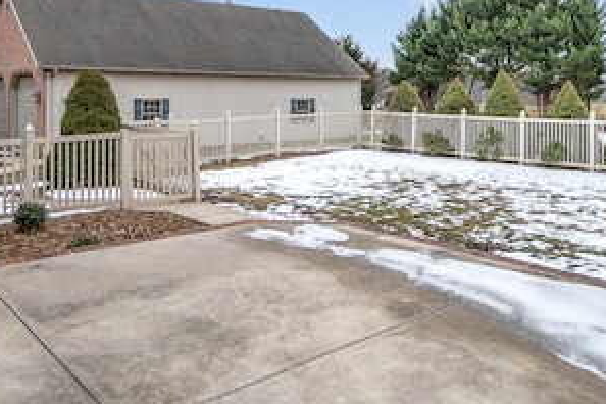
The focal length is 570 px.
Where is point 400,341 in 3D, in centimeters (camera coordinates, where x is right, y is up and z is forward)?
(59, -83, 359)

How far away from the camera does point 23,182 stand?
7.27 m

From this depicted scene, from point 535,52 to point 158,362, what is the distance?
21.6 metres

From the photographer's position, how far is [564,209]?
8.61 metres

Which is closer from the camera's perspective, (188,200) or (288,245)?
(288,245)

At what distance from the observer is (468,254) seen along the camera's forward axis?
18.7 ft

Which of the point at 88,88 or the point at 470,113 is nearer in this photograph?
the point at 88,88

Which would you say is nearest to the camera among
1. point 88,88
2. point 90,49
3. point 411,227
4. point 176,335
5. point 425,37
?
point 176,335

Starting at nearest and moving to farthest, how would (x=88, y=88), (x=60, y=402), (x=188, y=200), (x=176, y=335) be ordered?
1. (x=60, y=402)
2. (x=176, y=335)
3. (x=188, y=200)
4. (x=88, y=88)

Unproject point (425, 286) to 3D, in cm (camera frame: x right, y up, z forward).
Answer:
(96, -65, 464)

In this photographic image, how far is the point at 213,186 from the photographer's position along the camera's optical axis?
422 inches

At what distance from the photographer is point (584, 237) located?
6753 millimetres

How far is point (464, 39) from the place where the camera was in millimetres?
22802

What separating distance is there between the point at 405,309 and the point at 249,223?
124 inches

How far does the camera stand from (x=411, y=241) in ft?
20.4

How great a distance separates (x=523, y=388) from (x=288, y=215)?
514 cm

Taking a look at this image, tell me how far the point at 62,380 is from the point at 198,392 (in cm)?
73

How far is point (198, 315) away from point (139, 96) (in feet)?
43.8

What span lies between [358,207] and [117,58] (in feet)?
33.6

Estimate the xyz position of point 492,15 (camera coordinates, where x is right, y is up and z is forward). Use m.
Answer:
(7.80, 7.73, 22.95)

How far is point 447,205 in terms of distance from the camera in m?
8.85

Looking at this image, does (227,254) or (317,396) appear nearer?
(317,396)

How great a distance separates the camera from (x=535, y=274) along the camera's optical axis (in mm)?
5080
